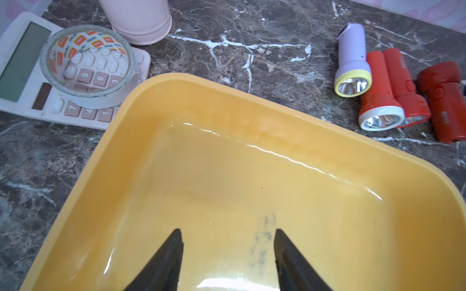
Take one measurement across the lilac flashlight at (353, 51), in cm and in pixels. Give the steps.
Real span ≈ 12.3 cm
Endpoints: (352, 96), (355, 23)
Apparent span = sqrt((355 - 352)^2 + (96 - 23)^2) = 73 px
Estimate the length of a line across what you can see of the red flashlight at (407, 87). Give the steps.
Real span ≈ 11.3 cm
Endpoints: (400, 53), (415, 124)
Apparent span = sqrt((415 - 400)^2 + (124 - 53)^2) = 73 px
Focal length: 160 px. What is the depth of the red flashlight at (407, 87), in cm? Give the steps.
Distance = focal length * real span / apparent span = 160 * 11.3 / 73 = 24.8 cm
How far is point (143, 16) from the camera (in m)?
0.218
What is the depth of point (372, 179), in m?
0.219
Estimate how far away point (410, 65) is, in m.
0.315
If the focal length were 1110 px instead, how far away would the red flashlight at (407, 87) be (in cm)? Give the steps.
Distance = focal length * real span / apparent span = 1110 * 11.3 / 73 = 171.8 cm
